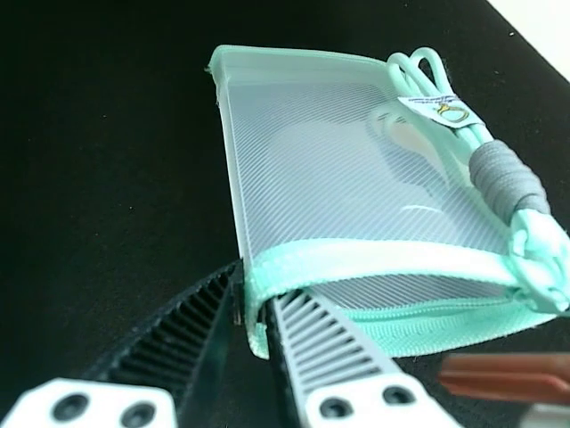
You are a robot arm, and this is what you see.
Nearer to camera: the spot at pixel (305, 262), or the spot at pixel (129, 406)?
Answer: spot at pixel (129, 406)
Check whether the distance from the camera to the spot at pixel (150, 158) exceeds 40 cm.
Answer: No.
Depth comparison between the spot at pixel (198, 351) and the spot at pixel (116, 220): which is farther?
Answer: spot at pixel (116, 220)
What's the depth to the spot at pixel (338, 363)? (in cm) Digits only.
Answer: 8.9
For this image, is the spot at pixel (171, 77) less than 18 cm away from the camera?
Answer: No.
